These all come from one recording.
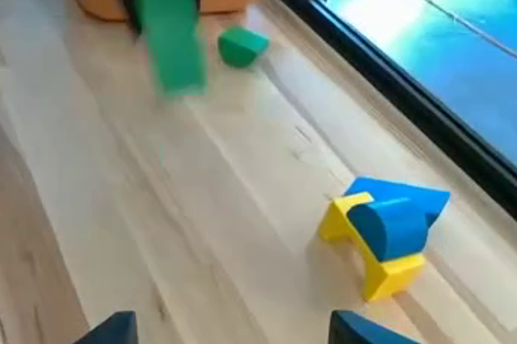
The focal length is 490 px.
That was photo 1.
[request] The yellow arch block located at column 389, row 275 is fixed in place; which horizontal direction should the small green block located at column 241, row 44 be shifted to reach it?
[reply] Right
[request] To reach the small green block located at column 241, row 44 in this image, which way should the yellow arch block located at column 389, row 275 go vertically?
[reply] Up
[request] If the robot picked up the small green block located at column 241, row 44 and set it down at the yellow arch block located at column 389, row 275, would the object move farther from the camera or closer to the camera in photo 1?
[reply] Closer
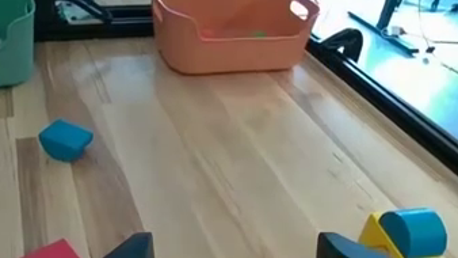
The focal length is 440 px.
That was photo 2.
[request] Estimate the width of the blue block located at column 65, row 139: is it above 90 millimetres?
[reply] No
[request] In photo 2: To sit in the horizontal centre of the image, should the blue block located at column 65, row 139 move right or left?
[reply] Right
